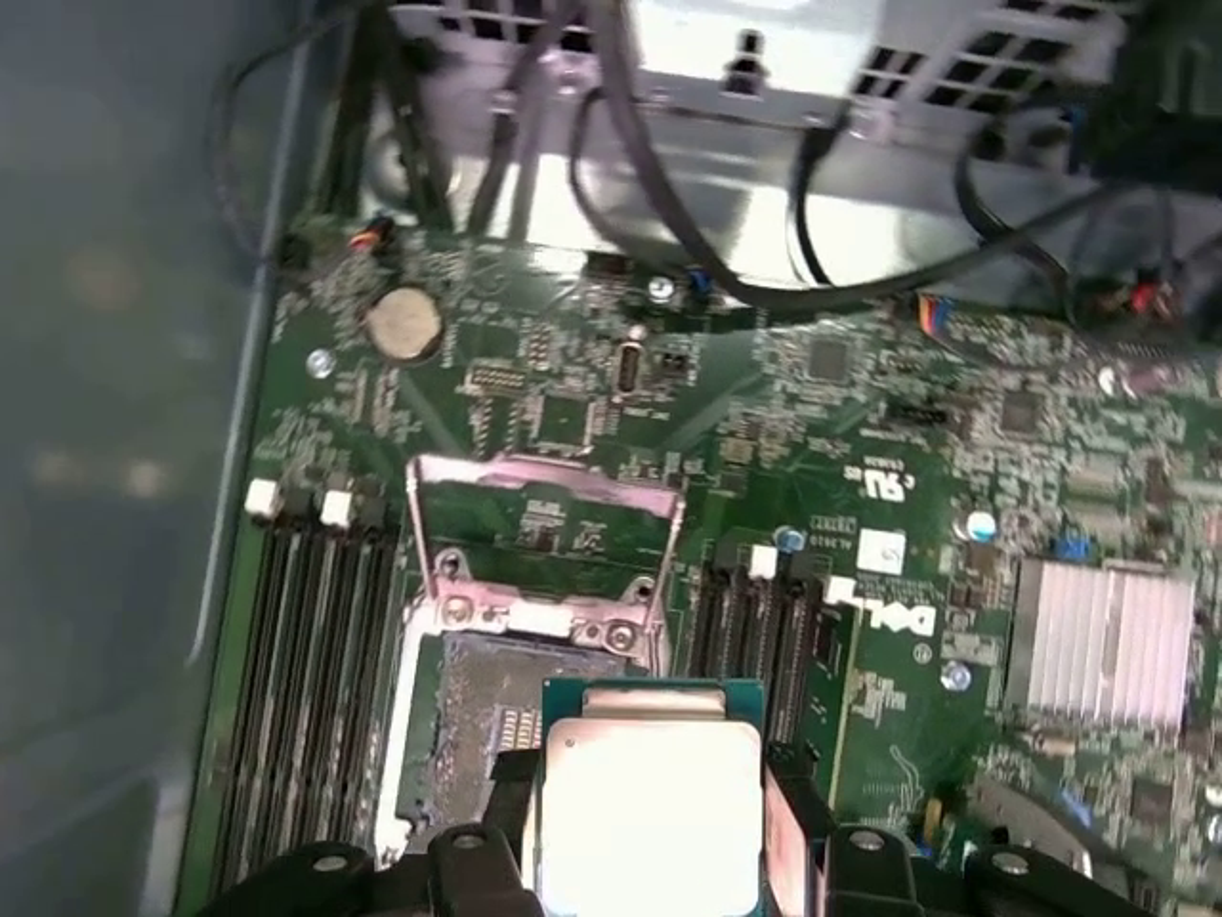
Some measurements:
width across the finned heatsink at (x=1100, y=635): 0.047 m
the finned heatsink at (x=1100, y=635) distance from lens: 0.208 m
